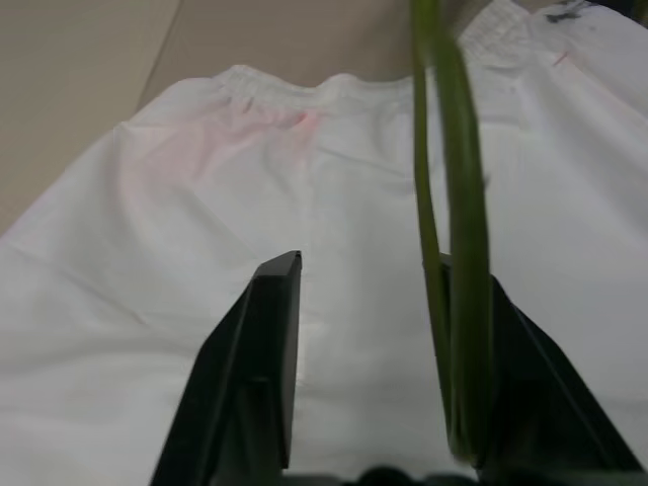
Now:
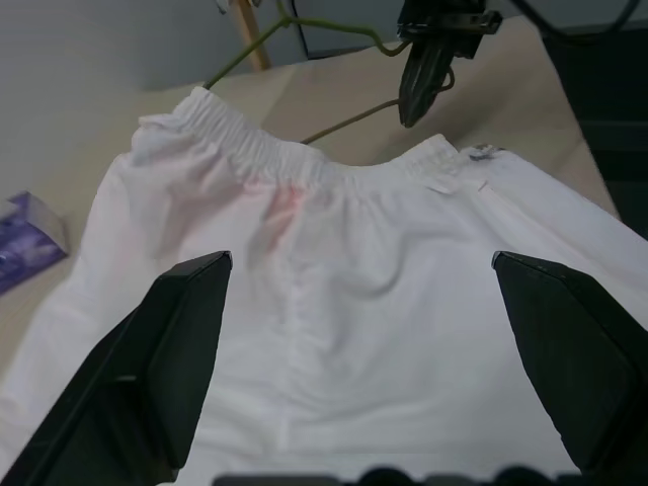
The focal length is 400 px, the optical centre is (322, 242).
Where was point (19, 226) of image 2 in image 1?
out of view
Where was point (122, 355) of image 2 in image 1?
on the gripper
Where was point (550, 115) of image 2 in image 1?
out of view
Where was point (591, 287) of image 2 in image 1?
on the gripper
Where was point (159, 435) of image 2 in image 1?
on the gripper
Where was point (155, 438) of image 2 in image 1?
on the gripper
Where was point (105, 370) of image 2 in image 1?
on the gripper
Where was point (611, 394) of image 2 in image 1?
on the gripper
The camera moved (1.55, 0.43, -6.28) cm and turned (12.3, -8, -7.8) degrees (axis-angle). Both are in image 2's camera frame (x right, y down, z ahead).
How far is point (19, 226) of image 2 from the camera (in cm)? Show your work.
In image 1: out of view, so can't triangulate
Depth ≈ 42.7 cm
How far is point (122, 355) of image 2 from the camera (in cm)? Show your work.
In image 1: it moves with the camera, so can't triangulate
Depth ≈ 6.1 cm
